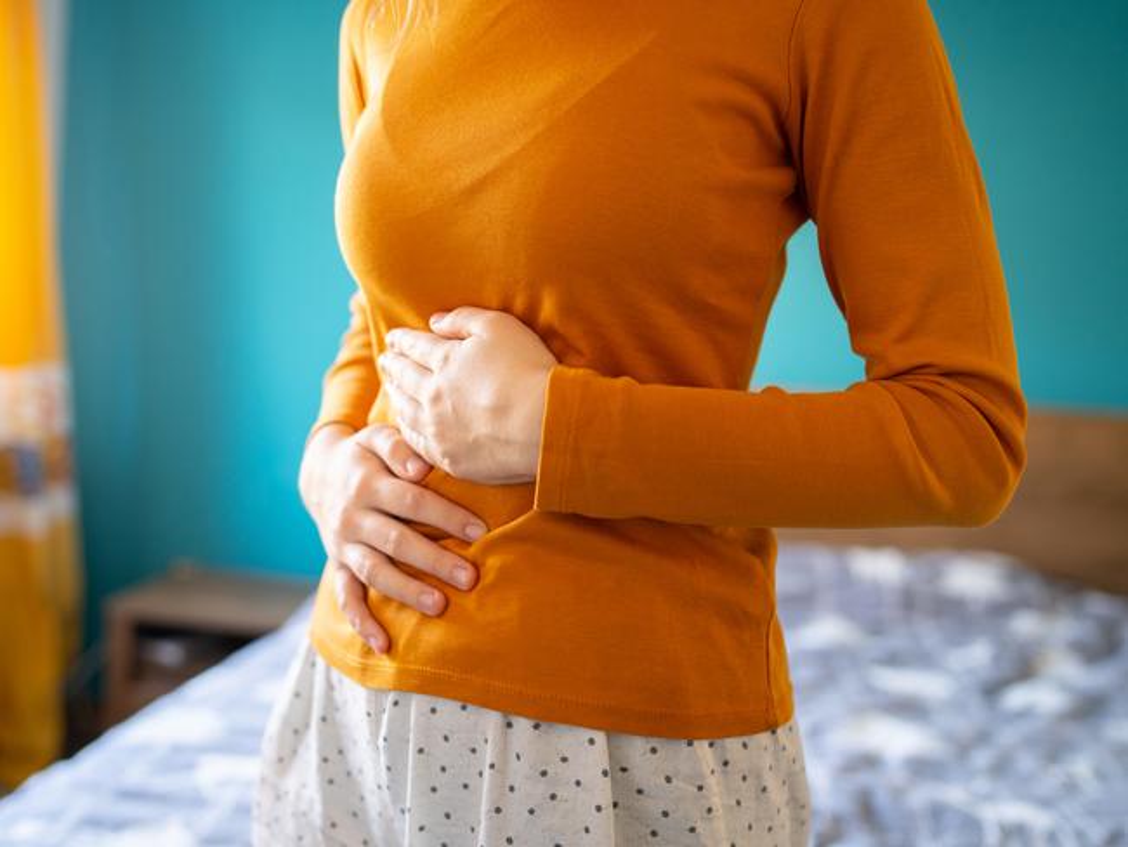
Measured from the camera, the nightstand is 2.87 metres away.
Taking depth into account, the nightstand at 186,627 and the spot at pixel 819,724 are 1.25 metres apart.
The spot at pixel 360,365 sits 1.22 metres from the camera.
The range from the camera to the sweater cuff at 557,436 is 0.93 metres.
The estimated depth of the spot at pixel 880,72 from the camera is 0.93 metres.
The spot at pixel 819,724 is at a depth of 2.05 metres.
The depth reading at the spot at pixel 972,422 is 0.94 metres.
